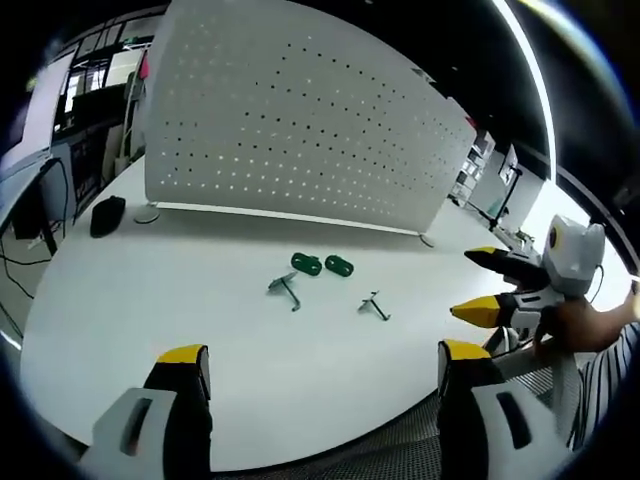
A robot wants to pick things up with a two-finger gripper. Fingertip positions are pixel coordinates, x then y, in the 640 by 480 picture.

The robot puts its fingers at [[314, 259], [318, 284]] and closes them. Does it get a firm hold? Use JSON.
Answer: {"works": true}

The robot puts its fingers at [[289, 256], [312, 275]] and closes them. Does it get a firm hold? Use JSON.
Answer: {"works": false, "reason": "slips"}

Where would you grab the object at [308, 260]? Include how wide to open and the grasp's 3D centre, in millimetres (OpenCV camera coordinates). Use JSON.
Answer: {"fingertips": [[277, 259], [332, 276]], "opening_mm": 83, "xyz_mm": [-24, 30, 302]}

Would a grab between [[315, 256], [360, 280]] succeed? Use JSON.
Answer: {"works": true}

